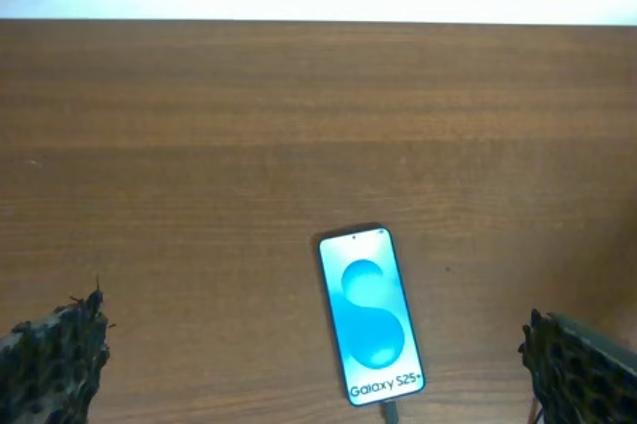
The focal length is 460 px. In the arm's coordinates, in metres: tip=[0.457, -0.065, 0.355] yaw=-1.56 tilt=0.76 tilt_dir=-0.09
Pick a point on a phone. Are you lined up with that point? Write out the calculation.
Phone: at (360, 266)
Spot straight below the gripper: (284, 316)
Gap right in the image: about 0.073 m
Gap up in the image: about 0.048 m
Image right, in the arm's axes = (cos(yaw), sin(yaw)) = (cos(-1.56), sin(-1.56)) = (0.011, -1.000)
Image up, in the arm's axes = (-sin(yaw), cos(yaw)) = (1.000, 0.011)
Move = gap right * image right + gap up * image up = 0.073 * (0.011, -1.000) + 0.048 * (1.000, 0.011) = (0.049, -0.072) m
New position = tip + move = (0.457, -0.065) + (0.049, -0.072) = (0.506, -0.137) m
Distance to move = sqrt(0.049^2 + (-0.072)^2) = 0.087 m
Lined up (within 0.02 m)? 0.087 >= 0.02, so no
